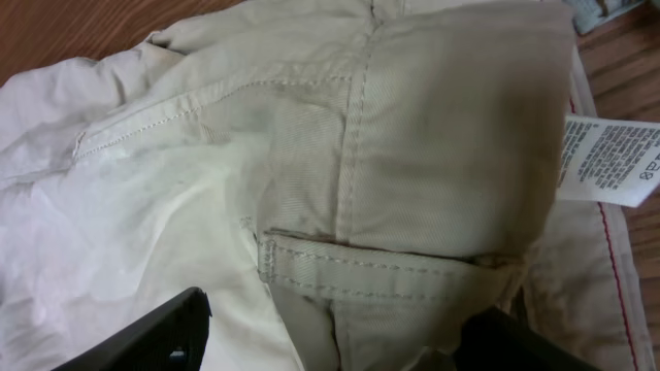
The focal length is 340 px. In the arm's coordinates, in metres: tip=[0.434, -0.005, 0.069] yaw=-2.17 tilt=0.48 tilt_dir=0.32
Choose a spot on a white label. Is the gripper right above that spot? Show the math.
White label: pixel (611, 148)
Going straight down, the gripper lands at: (382, 239)
Offset right in the picture ≈ 0.083 m
Offset up in the picture ≈ 0.045 m
Picture right, in the arm's axes = (cos(yaw), sin(yaw)) = (cos(-2.17), sin(-2.17)) = (-0.564, -0.826)
Picture up, in the arm's axes = (-sin(yaw), cos(yaw)) = (0.826, -0.564)
Move = offset right * picture right + offset up * picture up = 0.083 * (-0.564, -0.826) + 0.045 * (0.826, -0.564) = (-0.010, -0.094) m
New position = tip + move = (0.434, -0.005) + (-0.010, -0.094) = (0.424, -0.099) m
Distance to move = sqrt((-0.010)^2 + (-0.094)^2) = 0.095 m
Lined up (within 0.02 m)? 0.095 >= 0.02, so no
